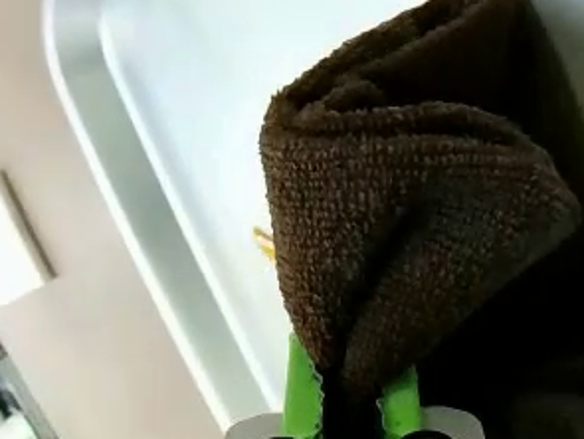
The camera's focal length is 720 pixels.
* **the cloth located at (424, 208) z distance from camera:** 11.9 cm
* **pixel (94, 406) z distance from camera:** 74.4 cm
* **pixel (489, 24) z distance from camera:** 15.0 cm
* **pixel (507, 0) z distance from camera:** 15.7 cm
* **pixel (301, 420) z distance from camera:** 11.6 cm
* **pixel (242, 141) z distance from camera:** 29.9 cm
